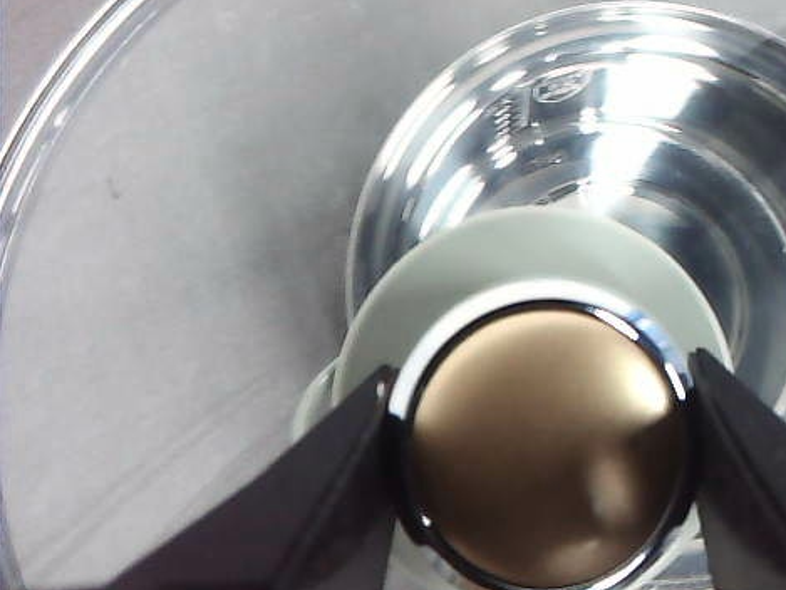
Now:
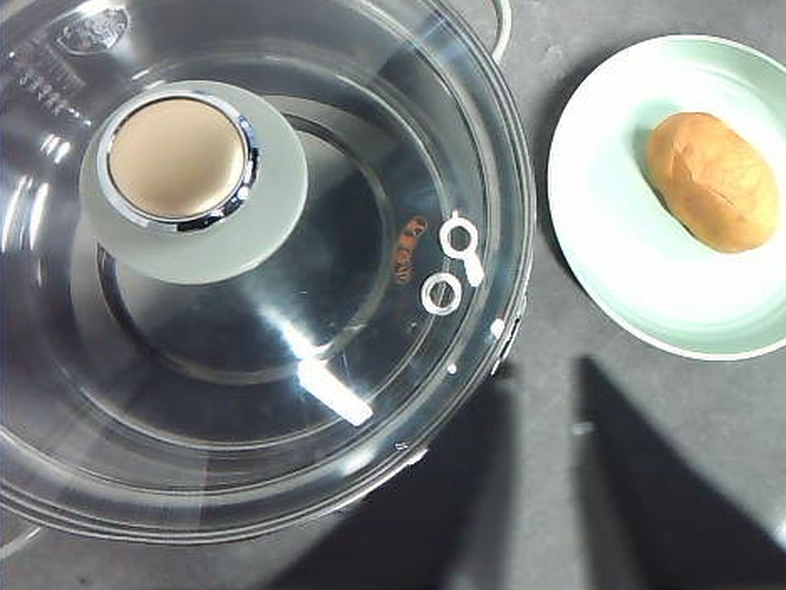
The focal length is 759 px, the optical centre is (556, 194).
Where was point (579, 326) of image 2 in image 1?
out of view
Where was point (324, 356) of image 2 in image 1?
hidden
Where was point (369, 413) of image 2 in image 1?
hidden
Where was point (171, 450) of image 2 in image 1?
hidden
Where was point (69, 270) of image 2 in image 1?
hidden
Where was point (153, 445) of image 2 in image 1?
hidden
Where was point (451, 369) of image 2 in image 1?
out of view
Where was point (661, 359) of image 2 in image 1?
out of view
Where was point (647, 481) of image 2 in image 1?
on the gripper
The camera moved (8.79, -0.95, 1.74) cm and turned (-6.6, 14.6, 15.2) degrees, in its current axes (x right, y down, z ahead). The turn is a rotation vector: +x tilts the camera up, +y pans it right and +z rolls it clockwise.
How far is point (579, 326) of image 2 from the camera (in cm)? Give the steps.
Same point in image 1: out of view, so can't triangulate
Depth ≈ 45.5 cm
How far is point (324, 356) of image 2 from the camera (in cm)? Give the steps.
Same point in image 1: hidden, so can't triangulate
Depth ≈ 38.1 cm
